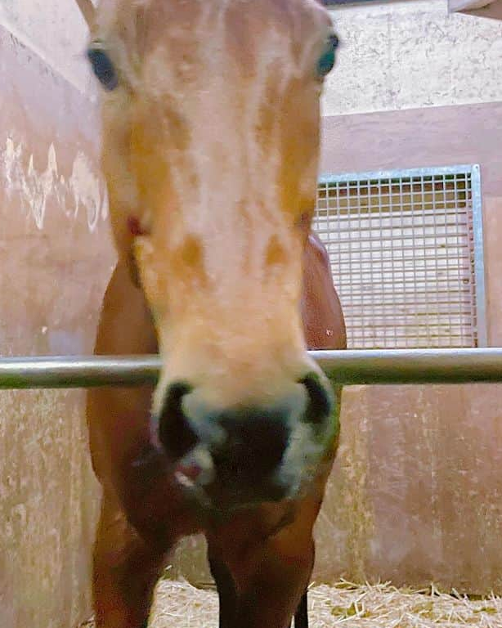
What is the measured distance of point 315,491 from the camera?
144 cm

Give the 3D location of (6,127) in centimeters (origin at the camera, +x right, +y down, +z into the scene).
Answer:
(-78, -60, 215)

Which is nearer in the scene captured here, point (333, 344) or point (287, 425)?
point (287, 425)

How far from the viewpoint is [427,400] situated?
3.12m

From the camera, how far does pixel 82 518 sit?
2.60 m

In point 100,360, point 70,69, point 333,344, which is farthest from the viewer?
point 70,69

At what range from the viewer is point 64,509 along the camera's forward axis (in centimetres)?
247

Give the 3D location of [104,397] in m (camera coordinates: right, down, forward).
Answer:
(-0.27, 0.15, 1.27)

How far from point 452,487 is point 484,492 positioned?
0.13 meters

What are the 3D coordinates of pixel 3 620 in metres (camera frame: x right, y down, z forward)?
(-0.74, 0.91, 2.03)

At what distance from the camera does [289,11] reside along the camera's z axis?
83 cm

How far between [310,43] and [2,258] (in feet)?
4.98

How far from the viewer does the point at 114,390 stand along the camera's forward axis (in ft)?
4.00

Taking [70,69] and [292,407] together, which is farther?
[70,69]

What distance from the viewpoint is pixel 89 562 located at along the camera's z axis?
2600mm

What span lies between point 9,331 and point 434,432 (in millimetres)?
1888

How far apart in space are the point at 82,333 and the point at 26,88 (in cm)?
92

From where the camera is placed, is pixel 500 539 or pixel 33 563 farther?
pixel 500 539

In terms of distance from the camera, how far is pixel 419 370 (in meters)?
0.68

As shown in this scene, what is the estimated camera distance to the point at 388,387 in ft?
10.6

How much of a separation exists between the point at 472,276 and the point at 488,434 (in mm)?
695

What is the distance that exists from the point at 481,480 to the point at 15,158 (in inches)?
90.5

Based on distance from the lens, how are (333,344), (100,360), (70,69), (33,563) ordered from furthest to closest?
(70,69) → (33,563) → (333,344) → (100,360)
